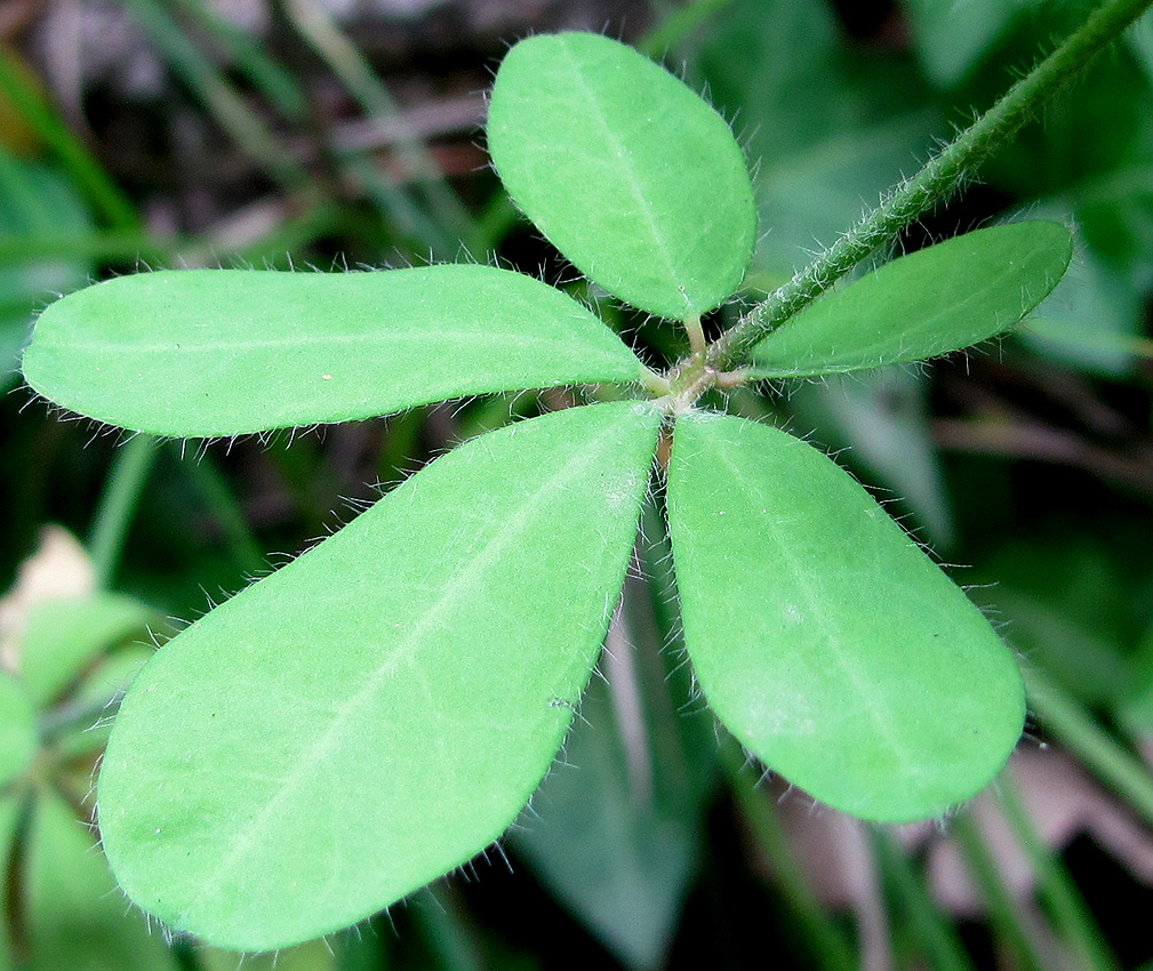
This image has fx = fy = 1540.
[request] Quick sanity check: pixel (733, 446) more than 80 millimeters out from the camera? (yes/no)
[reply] No.
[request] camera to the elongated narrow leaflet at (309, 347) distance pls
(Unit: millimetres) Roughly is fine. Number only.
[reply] 54
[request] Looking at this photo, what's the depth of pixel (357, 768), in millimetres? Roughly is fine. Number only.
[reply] 48
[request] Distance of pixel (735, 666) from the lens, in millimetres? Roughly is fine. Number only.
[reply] 49
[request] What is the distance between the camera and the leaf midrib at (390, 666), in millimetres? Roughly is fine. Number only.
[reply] 49
